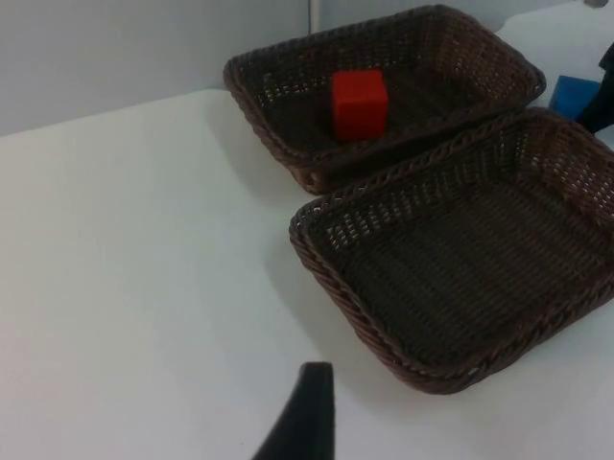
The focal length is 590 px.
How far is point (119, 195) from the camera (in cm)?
58.5
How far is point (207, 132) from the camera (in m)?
0.65
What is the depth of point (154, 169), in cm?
61.0
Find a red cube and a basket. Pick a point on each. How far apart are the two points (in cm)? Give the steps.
Red cube: at (359, 90), depth ≈ 57.7 cm
Basket: at (457, 258), depth ≈ 50.9 cm
Offset in the image plane ≈ 18.1 cm
Depth offset = 57.7 − 50.9 = 6.8 cm
Total distance = √(offset in the image plane² + depth offset²) = √(18.1² + 6.8²) = 19.3 cm
